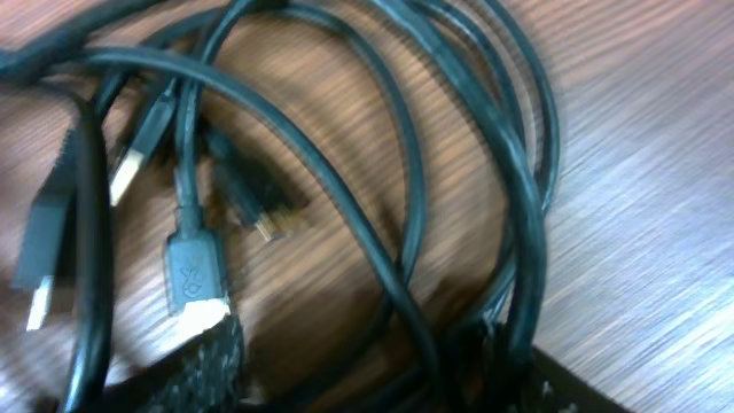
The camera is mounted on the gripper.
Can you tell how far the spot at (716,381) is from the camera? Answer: 3.8 inches
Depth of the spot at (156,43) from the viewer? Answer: 4.5 inches
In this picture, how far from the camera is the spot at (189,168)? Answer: 4.1 inches
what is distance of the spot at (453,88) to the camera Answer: 4.4 inches
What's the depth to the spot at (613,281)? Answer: 4.0 inches
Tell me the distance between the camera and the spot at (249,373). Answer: 4.0 inches
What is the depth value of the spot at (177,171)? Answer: 4.1 inches
